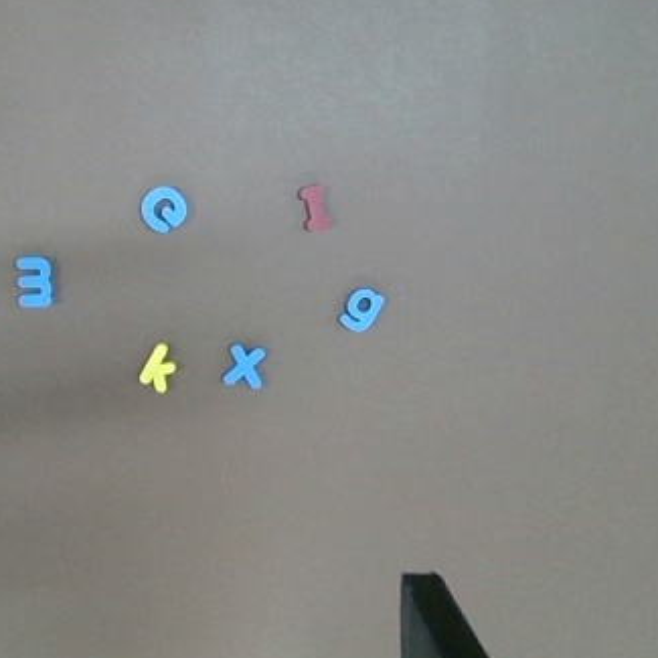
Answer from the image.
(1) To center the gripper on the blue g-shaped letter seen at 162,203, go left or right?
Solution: Left
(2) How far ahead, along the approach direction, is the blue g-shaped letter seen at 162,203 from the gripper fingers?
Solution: 412 millimetres
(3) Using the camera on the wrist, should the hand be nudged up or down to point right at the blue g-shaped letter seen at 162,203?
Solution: Up
